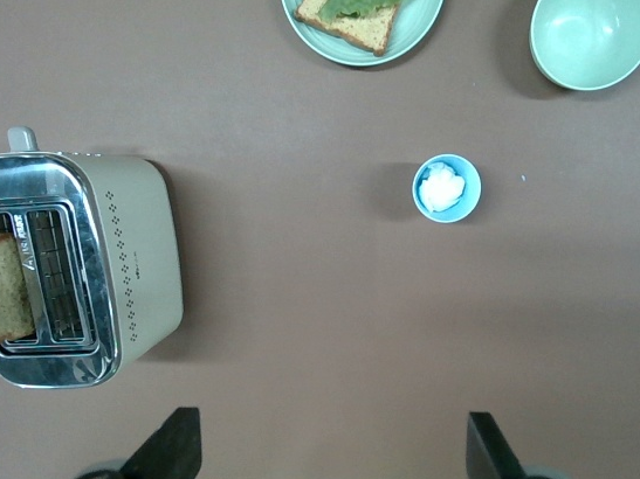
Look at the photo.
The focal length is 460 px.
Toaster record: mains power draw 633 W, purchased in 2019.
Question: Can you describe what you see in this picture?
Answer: A toaster with bread in it, a plate with lettuce on a slice of bread, an empty green bowl and a small blue cup with something white inside sit on a grayish-brown surface, with two dark gripper fingers at the bottom edge.

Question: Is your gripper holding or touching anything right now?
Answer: No, your gripper is open with nothing between its fingers.

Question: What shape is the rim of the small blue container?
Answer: Its rim is round.

Question: how far r the fingers from the toaster located at column 84, row 266
I need it in cm. Round it.
Answer: 40 cm.

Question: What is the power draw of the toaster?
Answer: The toaster's power draw is 633 W.

